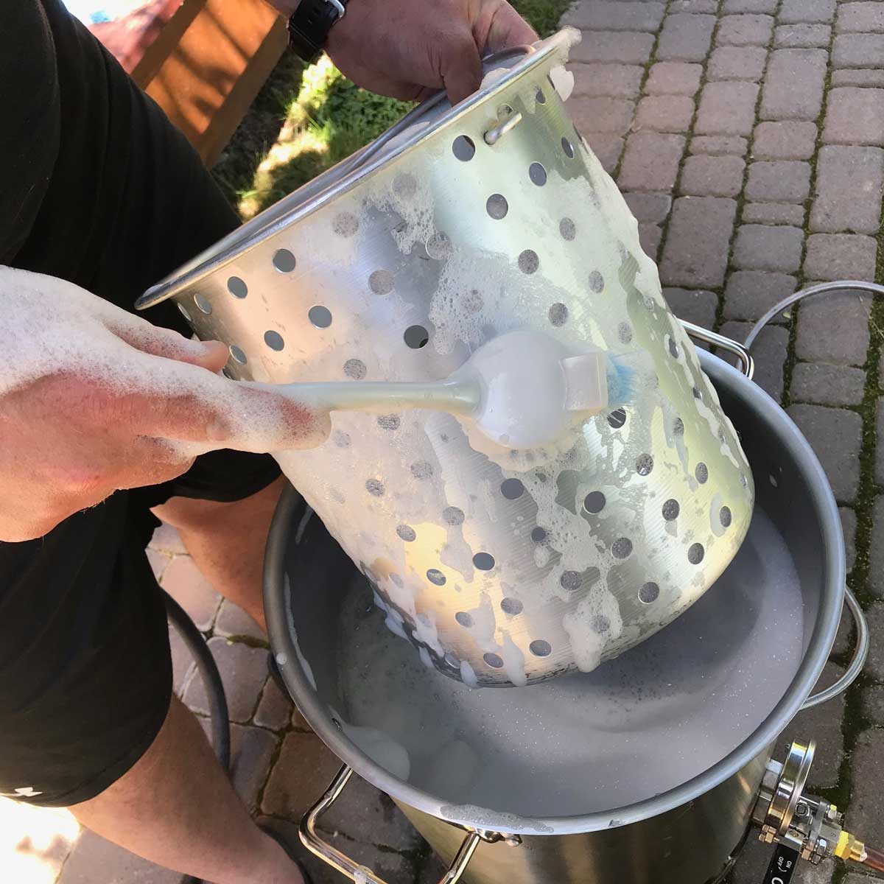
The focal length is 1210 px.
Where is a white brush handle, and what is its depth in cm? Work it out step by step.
Location: (385, 396)
Edge pixels: (272, 387), (481, 396)
Size in pixels = √((481 - 272)² + (396 - 387)²) = 209 px
Physical size ≈ 11.5 cm
Distance = focal length · physical size / size in pixels = 1210 · 11.5 / 209 = 66.6 cm
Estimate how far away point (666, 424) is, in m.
0.794
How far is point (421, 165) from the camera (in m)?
0.703
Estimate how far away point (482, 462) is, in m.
0.753
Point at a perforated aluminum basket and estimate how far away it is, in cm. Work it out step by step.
Location: (423, 315)
Edge pixels: (370, 147), (617, 651)
Size in pixels = √((617 - 370)² + (651 - 147)²) = 561 px
Physical size ≈ 35.7 cm
Distance = focal length · physical size / size in pixels = 1210 · 35.7 / 561 = 77.0 cm
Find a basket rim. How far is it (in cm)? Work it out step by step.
Location: (351, 172)
Edge pixels: (135, 306), (570, 31)
Size in pixels = √((570 - 135)² + (306 - 31)²) = 515 px
Physical size ≈ 31.5 cm
Distance = focal length · physical size / size in pixels = 1210 · 31.5 / 515 = 74.0 cm
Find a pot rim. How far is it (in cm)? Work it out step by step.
Location: (630, 809)
Edge pixels: (317, 730), (843, 580)
Size in pixels = √((843 - 317)² + (730 - 580)²) = 547 px
Physical size ≈ 38.7 cm
Distance = focal length · physical size / size in pixels = 1210 · 38.7 / 547 = 85.6 cm
